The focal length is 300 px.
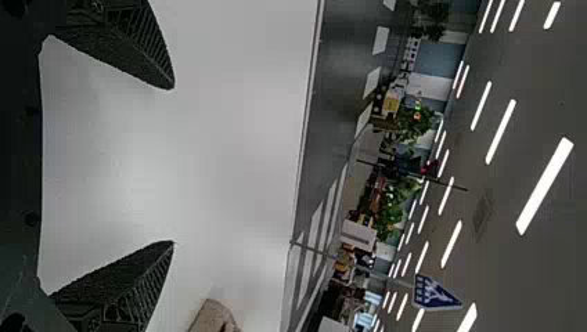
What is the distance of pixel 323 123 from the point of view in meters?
3.792

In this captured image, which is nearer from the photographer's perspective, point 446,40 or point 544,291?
point 544,291

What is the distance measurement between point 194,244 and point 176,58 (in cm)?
18.3

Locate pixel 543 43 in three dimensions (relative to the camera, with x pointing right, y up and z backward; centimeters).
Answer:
(399.4, 194.2, -474.9)

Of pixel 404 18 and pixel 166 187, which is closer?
pixel 166 187

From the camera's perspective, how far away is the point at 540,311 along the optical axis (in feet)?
9.525

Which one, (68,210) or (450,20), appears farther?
(450,20)

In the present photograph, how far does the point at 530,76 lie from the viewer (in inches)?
189.67

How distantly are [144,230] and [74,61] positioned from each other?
133 mm

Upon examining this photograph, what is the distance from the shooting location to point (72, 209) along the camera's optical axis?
0.567 feet

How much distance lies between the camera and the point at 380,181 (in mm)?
10531

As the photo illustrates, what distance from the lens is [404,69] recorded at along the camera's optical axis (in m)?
10.948

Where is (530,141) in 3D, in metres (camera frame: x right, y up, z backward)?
(3.317, 0.322, -4.148)

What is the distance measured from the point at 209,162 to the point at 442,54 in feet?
40.317

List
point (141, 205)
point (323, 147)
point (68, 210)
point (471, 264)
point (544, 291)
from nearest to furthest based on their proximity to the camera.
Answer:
point (68, 210), point (141, 205), point (544, 291), point (323, 147), point (471, 264)

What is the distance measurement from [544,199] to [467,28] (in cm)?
929.5

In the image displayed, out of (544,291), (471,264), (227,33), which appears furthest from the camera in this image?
(471,264)

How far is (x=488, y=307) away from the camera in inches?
155.12

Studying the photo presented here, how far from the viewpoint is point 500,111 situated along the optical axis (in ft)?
19.009

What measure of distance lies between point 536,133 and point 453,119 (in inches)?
238.40

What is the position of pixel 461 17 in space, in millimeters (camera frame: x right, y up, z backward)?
(5908, 5194, -10439)

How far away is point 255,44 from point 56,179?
0.721 feet

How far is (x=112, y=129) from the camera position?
184mm
